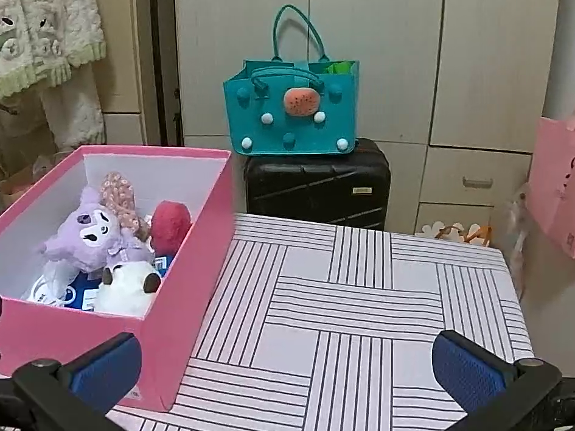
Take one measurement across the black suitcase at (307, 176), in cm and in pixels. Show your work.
True size ≈ 35.3 cm
Edge pixels: (242, 169), (390, 186)
Size in pixels = √((390 − 242)² + (186 − 169)²) = 149 px
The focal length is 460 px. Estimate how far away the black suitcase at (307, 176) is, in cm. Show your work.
Distance from the camera = focal length × true size ÷ size in pixels = 460 × 35.3 ÷ 149 = 109.0 cm
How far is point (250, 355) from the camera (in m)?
0.391
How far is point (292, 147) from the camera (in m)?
1.042
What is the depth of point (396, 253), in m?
0.531
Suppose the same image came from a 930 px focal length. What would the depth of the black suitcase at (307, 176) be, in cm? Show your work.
Distance from the camera = focal length × true size ÷ size in pixels = 930 × 35.3 ÷ 149 = 220.3 cm
